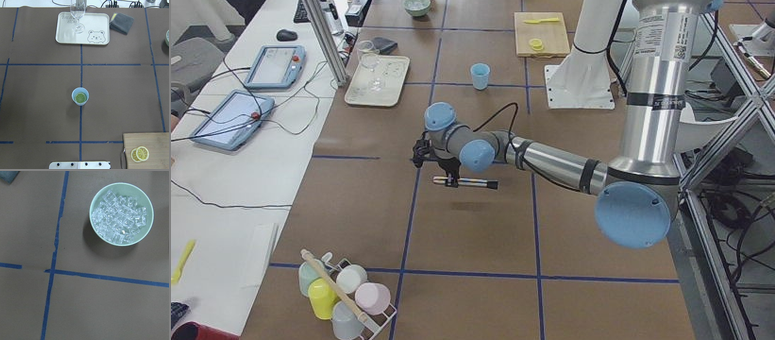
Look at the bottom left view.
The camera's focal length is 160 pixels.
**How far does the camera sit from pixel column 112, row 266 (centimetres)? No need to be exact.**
Approx. 39 centimetres.

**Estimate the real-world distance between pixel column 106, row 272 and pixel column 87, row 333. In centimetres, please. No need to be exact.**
Approx. 15 centimetres.

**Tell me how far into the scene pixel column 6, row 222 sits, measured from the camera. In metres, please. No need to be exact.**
Approx. 0.38 metres.

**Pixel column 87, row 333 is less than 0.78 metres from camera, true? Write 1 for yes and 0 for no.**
1

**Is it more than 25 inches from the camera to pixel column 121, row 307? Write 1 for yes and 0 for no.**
0

